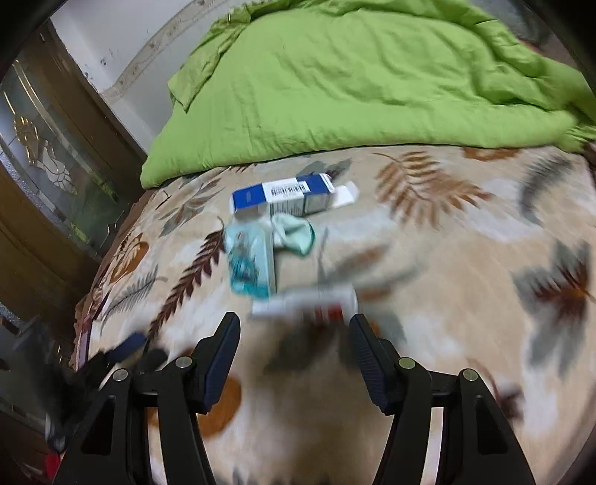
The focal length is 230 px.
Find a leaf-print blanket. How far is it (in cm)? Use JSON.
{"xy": [447, 239], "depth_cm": 17.4}
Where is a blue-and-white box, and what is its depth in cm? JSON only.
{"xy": [287, 194], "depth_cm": 23.2}
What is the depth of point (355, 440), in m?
0.122
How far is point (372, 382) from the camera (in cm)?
7.7
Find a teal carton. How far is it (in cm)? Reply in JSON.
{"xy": [250, 261], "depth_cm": 21.6}
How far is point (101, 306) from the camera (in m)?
0.376
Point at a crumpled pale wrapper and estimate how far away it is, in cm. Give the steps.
Position in the image: (294, 233)
Edges: (272, 228), (314, 241)
Apparent size = sqrt((314 - 272)^2 + (241 - 228)^2) = 44 px
Physical size: about 4.7 cm
Distance = focal length * physical size / apparent size = 230 * 4.7 / 44 = 24.6 cm
